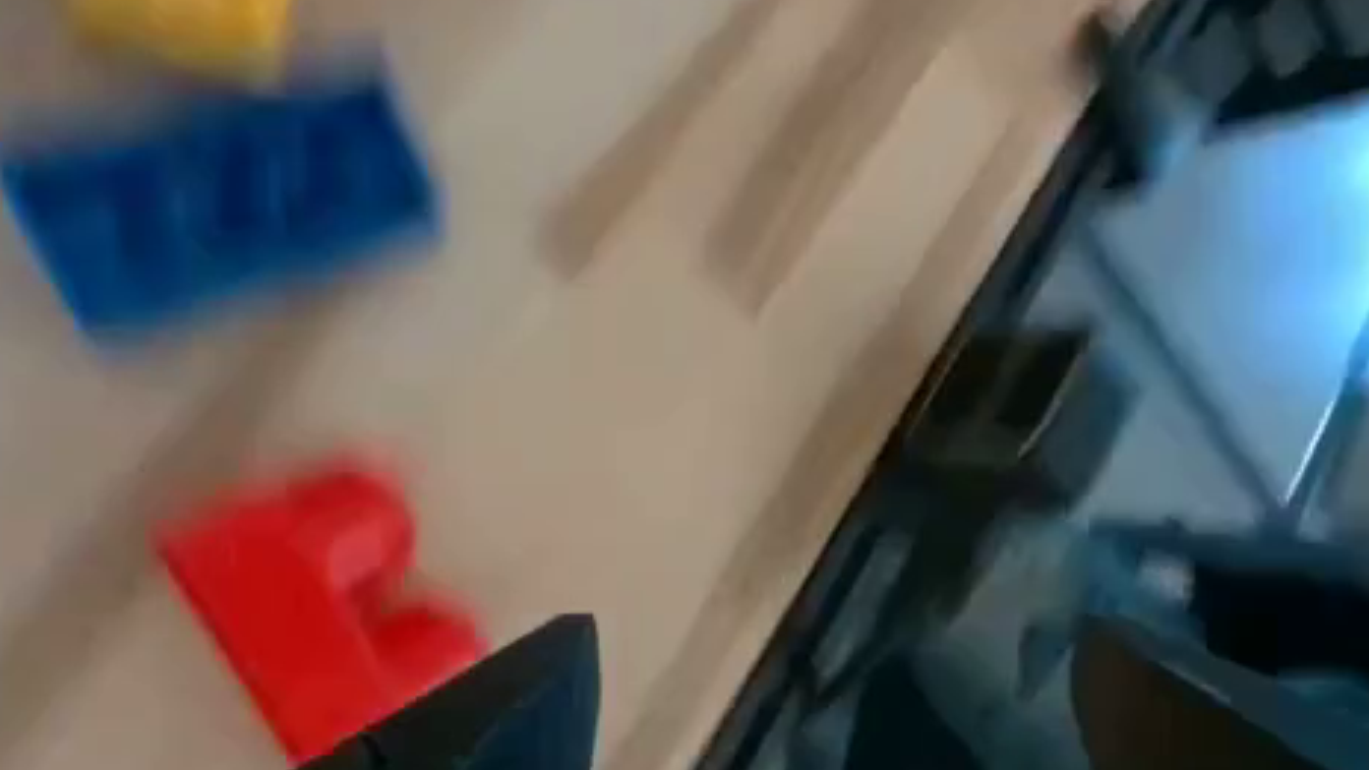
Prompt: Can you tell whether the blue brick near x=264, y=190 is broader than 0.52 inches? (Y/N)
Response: Y

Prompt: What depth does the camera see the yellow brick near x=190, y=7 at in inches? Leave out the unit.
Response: 6.2

